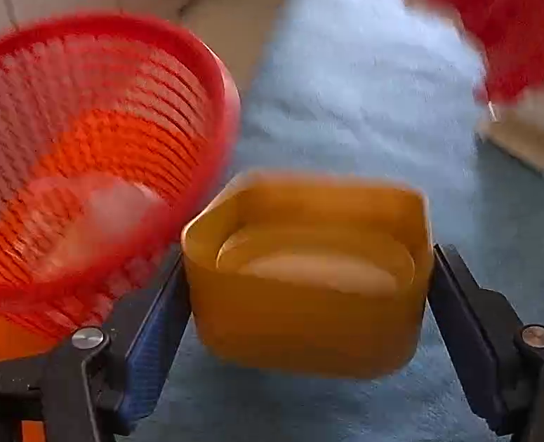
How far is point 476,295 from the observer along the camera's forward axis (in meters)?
0.090

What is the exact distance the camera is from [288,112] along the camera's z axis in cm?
20.9

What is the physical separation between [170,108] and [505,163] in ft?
0.651

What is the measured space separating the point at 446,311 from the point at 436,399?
5.9 cm

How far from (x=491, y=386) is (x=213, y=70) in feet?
0.645

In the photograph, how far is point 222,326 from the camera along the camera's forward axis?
0.349 feet

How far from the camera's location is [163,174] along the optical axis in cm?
27.5

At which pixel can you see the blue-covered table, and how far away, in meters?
(370,64), 0.241 meters

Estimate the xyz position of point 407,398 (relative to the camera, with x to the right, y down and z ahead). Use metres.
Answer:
(0.045, 0.064, 0.137)

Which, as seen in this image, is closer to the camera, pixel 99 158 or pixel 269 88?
pixel 269 88

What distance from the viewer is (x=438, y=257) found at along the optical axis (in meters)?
0.104

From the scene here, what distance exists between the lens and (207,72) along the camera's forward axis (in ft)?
0.717

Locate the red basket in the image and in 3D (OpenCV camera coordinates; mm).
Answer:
[49, 156], at (-169, -42, 293)

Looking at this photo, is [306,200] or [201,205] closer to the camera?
[306,200]

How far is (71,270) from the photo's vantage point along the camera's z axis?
143mm

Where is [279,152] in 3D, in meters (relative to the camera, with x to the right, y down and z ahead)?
(0.003, -0.031, 0.194)

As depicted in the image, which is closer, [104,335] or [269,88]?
[104,335]

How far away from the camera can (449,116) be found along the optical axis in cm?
22.2

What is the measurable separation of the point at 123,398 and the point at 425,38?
286mm

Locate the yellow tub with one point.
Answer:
(308, 274)
